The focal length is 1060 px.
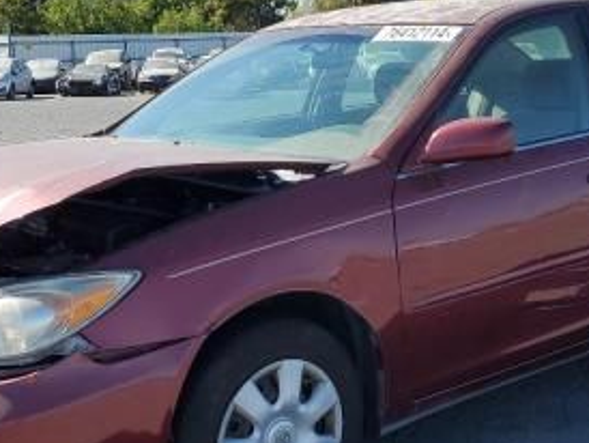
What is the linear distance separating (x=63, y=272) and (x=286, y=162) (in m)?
0.82

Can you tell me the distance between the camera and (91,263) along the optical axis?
3.00 metres

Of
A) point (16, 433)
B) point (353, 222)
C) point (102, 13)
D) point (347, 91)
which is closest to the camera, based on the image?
point (16, 433)

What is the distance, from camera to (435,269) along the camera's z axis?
3495 millimetres

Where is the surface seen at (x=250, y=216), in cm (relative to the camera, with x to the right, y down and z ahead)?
(-13, -2, 315)

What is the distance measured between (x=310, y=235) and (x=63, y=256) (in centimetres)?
78

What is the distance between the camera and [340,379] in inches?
130

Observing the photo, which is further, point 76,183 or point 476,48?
point 476,48

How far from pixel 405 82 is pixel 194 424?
151cm

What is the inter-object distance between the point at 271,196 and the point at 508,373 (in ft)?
3.94

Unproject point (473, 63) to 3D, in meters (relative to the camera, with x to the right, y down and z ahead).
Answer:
(0.65, -0.57, 3.82)

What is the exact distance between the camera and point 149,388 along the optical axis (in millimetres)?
2881

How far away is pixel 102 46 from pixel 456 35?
52154mm

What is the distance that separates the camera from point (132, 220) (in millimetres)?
3572

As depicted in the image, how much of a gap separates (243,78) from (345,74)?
590mm

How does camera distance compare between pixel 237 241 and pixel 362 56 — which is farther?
pixel 362 56

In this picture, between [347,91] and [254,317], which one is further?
[347,91]

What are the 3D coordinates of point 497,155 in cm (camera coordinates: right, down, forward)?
(67, -21, 347)

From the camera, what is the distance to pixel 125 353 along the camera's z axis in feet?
9.37

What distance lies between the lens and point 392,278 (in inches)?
133

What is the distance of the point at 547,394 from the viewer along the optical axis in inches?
176

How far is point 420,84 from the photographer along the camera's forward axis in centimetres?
374

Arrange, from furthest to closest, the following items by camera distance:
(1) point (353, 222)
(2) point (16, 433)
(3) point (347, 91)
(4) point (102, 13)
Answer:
1. (4) point (102, 13)
2. (3) point (347, 91)
3. (1) point (353, 222)
4. (2) point (16, 433)
